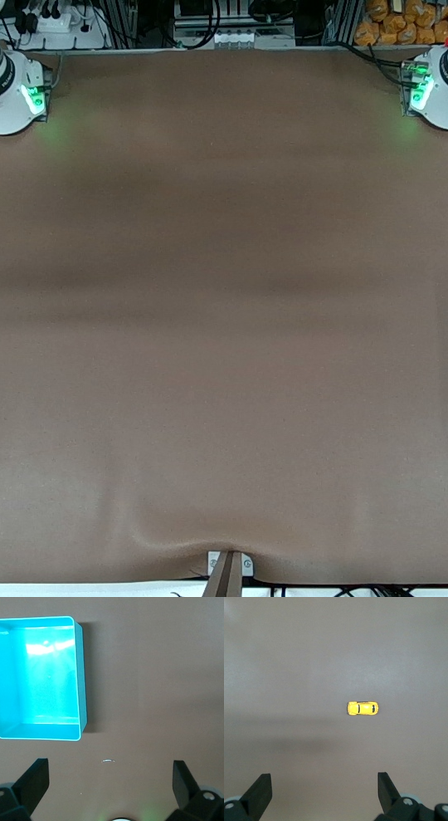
to point at the turquoise bin at pixel (79, 680) how must the gripper move in left right and up down
112 millimeters to the left and 60 millimeters up in the end effector's frame.
tcp to the turquoise bin at pixel (79, 680) along the approach axis, how far
The turquoise bin at pixel (79, 680): 412 millimeters.
